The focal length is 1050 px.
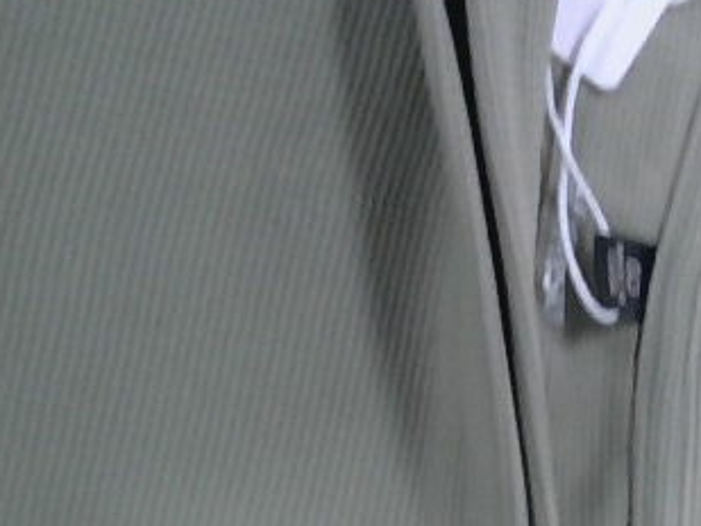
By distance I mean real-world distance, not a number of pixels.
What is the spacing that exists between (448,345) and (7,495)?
0.08 m

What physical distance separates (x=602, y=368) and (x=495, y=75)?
0.06m

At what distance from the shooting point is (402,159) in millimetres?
189

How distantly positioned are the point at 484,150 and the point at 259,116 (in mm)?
39

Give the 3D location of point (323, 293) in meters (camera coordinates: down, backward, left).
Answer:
(0.006, -0.190, 0.005)

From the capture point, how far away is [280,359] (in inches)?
7.45

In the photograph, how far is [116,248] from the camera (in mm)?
187

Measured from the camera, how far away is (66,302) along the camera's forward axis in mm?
186

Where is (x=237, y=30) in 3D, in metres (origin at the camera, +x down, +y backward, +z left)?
(-0.039, -0.186, 0.019)

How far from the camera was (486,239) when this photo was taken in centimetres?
18.4

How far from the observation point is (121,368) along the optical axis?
0.19 meters

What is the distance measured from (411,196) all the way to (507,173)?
0.059ft

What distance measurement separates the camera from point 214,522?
0.19 m

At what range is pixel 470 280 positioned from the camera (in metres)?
0.19

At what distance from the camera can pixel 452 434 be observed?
7.50 inches

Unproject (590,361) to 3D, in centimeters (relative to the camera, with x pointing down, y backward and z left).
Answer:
(1.8, -19.4, -4.5)

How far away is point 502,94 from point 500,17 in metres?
0.01

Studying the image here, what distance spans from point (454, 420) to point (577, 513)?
0.03 m
